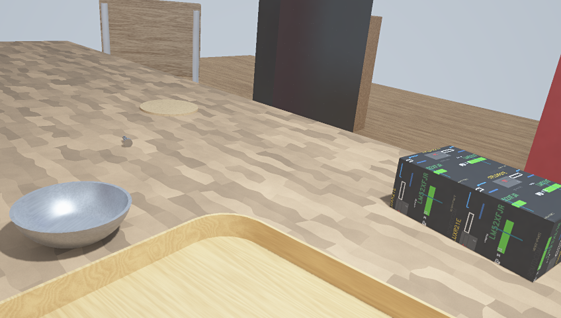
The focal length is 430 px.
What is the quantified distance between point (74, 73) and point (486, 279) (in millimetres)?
950

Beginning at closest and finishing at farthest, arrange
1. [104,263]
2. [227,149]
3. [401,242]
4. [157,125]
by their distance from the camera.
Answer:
1. [104,263]
2. [401,242]
3. [227,149]
4. [157,125]

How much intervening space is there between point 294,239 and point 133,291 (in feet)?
0.42

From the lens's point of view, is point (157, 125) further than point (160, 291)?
Yes

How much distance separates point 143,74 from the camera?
1.04m

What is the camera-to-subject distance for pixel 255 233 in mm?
376

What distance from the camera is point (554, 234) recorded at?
35.3 cm

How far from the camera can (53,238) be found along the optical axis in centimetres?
32.3

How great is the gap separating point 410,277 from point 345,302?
74 millimetres

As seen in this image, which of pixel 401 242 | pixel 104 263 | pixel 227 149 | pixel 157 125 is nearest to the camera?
pixel 104 263

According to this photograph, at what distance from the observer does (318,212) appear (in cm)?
44.9

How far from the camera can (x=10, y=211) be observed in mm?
341

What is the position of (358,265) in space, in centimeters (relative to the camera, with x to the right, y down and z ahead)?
(6.7, 9.2, 36.5)

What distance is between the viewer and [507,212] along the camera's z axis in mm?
372

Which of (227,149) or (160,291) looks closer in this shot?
(160,291)

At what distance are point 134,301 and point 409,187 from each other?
29.2 centimetres

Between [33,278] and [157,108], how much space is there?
47.3cm

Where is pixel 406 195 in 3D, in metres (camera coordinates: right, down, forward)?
(0.135, 0.039, 0.455)

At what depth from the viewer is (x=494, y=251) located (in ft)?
1.27

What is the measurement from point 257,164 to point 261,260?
0.22 metres

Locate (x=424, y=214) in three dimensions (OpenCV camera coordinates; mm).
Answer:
(149, 58, 441)

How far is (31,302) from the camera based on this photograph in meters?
0.27

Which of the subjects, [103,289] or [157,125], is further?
[157,125]
